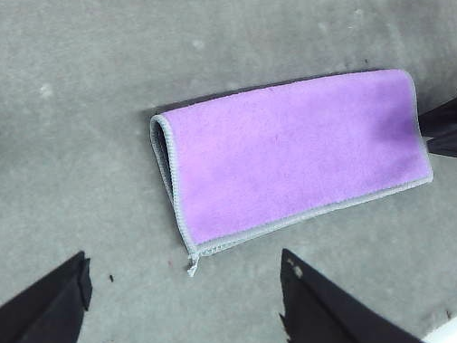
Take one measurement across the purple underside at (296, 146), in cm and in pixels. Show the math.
Physical span ≈ 10.5 cm
Opposite edges: (281, 85), (313, 208)
Span in pixels = √((313 − 281)² + (208 − 85)²) = 127 px
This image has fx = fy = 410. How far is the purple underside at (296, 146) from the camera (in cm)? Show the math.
Distance = focal length × physical span / span in pixels = 410 × 10.5 / 127 = 33.9 cm
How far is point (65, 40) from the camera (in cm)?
30.1
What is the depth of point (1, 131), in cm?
27.8
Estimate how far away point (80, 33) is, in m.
0.31
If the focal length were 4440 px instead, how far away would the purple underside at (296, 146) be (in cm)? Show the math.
Distance = focal length × physical span / span in pixels = 4440 × 10.5 / 127 = 367.1 cm
